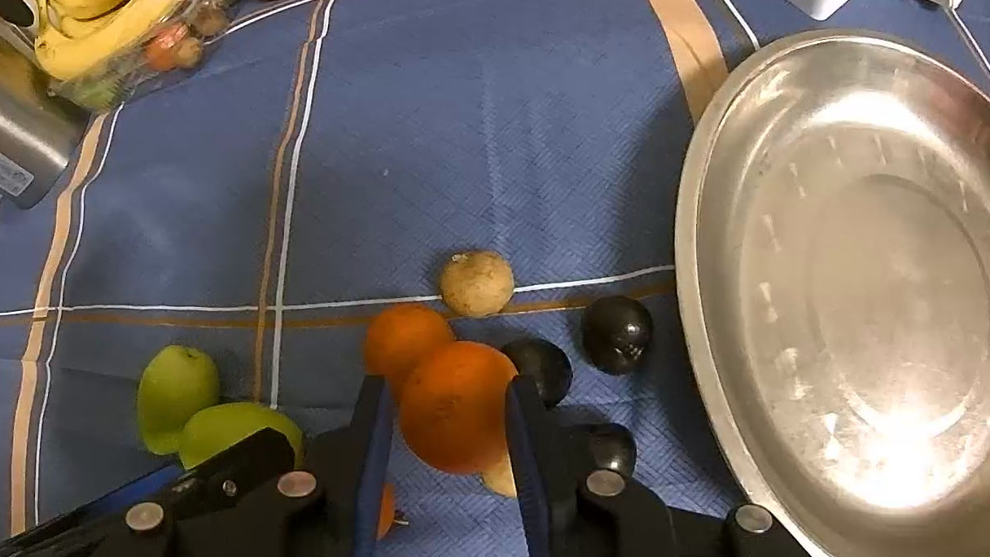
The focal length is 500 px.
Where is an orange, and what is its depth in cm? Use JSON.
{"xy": [452, 402], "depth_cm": 12.6}
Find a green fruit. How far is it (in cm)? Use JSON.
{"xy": [181, 380], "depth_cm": 19.0}
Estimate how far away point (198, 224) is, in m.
0.257
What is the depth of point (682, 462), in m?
0.149
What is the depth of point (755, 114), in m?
0.168
